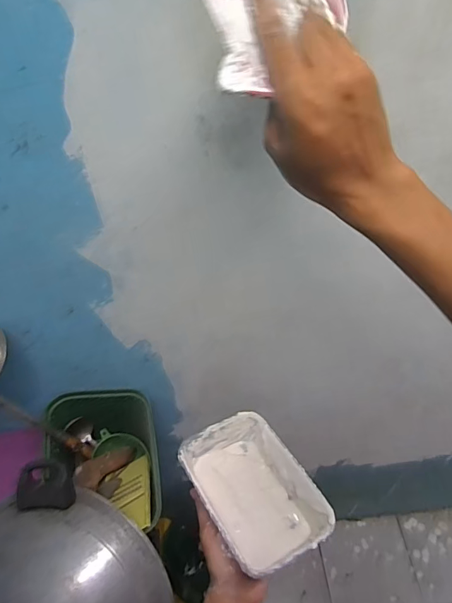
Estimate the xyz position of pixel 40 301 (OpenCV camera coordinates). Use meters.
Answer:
(-0.244, 0.000, 0.553)

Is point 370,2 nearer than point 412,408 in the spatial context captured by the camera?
Yes

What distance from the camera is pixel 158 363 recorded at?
686mm

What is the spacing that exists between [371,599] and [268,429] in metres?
1.137

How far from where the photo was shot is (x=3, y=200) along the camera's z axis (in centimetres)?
42.9

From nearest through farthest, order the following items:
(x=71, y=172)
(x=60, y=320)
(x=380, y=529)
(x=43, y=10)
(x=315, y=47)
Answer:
(x=315, y=47) < (x=43, y=10) < (x=71, y=172) < (x=60, y=320) < (x=380, y=529)

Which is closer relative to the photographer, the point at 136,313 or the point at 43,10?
the point at 43,10

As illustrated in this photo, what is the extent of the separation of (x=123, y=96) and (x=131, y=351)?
377 mm

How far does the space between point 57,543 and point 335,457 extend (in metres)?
0.724

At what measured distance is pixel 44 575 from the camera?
50.2cm

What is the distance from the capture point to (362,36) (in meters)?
0.347

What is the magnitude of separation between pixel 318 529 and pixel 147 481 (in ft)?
0.971

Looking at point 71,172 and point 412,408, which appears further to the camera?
point 412,408

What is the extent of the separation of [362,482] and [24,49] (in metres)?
1.262

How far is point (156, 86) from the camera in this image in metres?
0.373

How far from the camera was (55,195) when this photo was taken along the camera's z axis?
1.424 feet

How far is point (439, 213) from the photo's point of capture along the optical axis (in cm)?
28.2

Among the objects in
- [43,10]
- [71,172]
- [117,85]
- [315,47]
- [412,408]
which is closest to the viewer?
[315,47]

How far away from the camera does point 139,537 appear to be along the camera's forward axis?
21.29 inches

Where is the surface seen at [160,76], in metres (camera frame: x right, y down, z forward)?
(-0.057, -0.195, 0.367)

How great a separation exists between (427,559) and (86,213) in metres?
1.534

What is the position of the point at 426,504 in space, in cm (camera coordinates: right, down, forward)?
(69.1, 69.7, 145.6)

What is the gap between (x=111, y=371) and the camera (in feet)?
2.239
